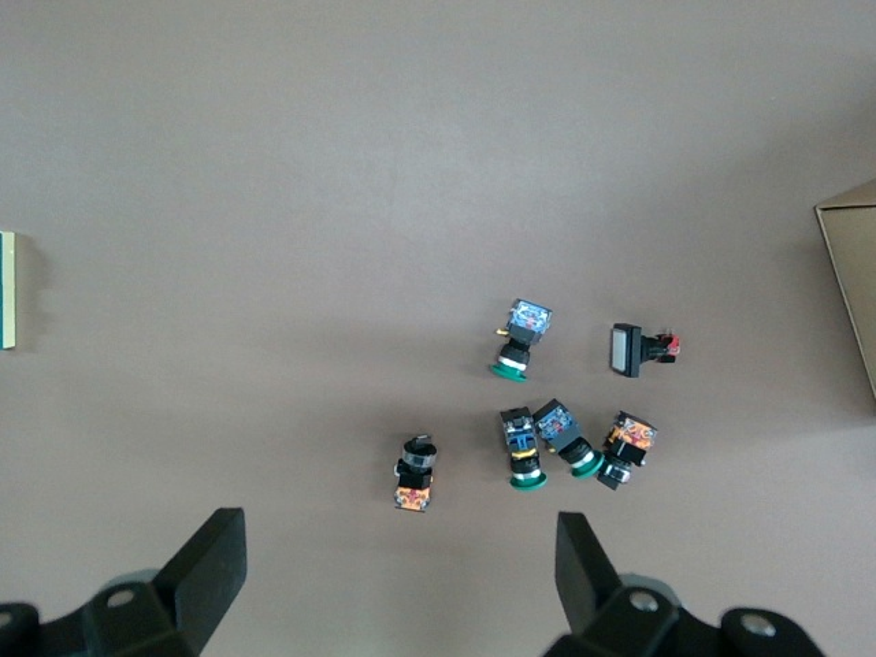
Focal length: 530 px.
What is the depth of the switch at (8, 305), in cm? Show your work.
Actual size ≈ 11.8 cm
Edge pixels: (8, 232), (8, 349)
Size in pixels = 349 - 232 = 117 px
Distance = focal length * actual size / size in pixels = 530 * 11.8 / 117 = 53.5 cm
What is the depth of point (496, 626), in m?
0.593
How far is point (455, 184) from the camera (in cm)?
52.0
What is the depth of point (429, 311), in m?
0.540
